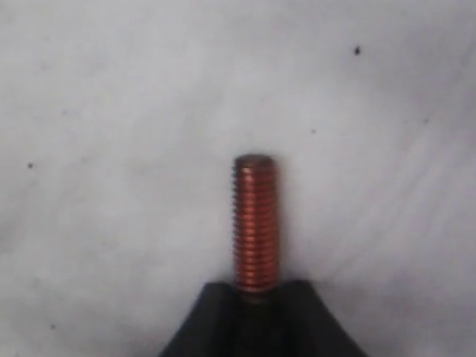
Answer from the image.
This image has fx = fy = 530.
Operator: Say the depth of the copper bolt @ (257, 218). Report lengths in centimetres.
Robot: 10.7 centimetres or so.
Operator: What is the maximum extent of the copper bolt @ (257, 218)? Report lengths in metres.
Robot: 0.028 metres end to end.
